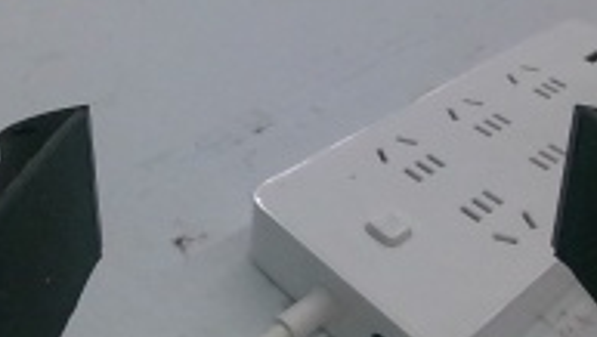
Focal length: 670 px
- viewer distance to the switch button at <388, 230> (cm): 22
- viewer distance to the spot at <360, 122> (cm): 32
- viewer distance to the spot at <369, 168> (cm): 24
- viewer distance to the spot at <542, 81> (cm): 29
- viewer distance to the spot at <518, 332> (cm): 22
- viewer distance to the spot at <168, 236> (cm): 25
